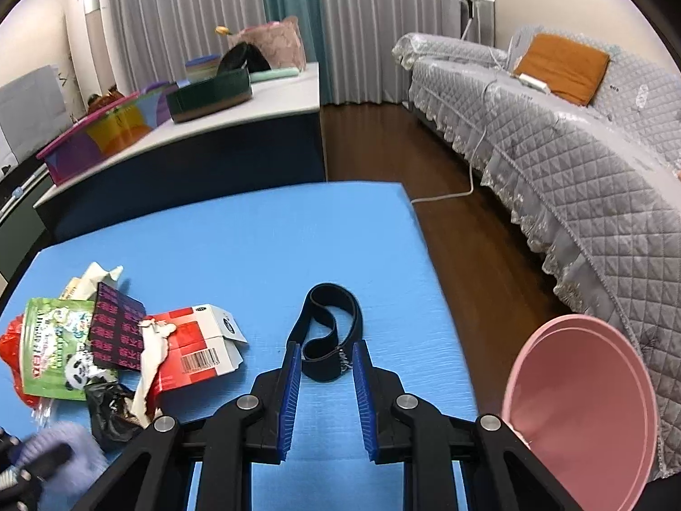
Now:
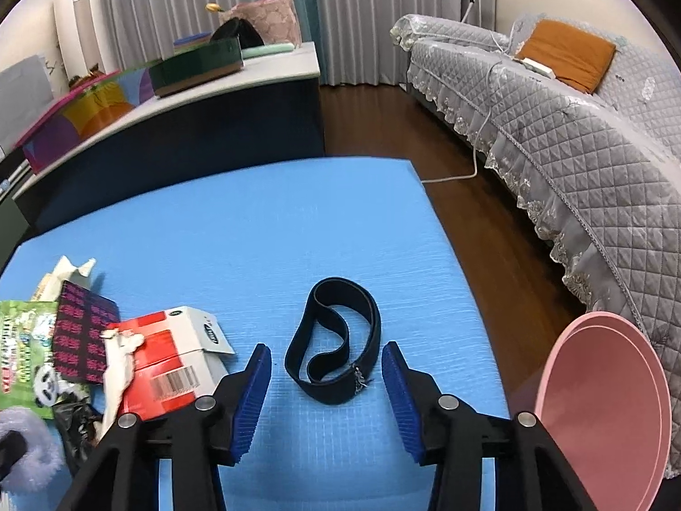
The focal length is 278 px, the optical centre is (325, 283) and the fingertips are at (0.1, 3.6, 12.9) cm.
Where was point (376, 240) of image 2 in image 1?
[364, 254]
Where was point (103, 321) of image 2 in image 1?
[133, 317]
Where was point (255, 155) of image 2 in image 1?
[263, 179]
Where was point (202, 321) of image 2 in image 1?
[222, 316]
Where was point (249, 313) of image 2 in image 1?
[258, 312]
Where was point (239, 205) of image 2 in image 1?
[249, 224]
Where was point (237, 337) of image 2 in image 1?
[249, 331]
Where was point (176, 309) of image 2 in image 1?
[201, 306]
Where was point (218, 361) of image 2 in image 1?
[233, 346]
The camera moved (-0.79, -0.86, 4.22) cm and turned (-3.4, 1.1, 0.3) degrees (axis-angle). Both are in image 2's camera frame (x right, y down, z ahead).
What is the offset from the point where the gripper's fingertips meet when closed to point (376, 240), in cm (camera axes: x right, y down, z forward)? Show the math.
Match in image 1: (364, 254)
Lens distortion: too large to triangulate
Depth ≈ 20.3 cm
Right of the camera = (x - centre x) * depth / focal length = (376 - 325) * 20.3 / 278 = 3.7 cm
Down from the camera = (y - centre y) * depth / focal length = (240 - 283) * 20.3 / 278 = -3.1 cm
Offset = (right, down, depth) - fingertips = (3.7, -3.1, 20.3) - (0.1, 3.6, 12.9) = (3.6, -6.7, 7.4) cm
Between the fingers? no
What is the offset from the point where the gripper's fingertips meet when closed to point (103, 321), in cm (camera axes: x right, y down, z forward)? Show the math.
Match in image 1: (133, 317)
Lens distortion: too large to triangulate
Depth ≈ 15.2 cm
Right of the camera ≈ -16.1 cm
Down from the camera ≈ 2.8 cm
Offset = (right, down, depth) - fingertips = (-16.1, 2.8, 15.2) - (0.1, 3.6, 12.9) = (-16.2, -0.8, 2.3) cm
Between the fingers? no
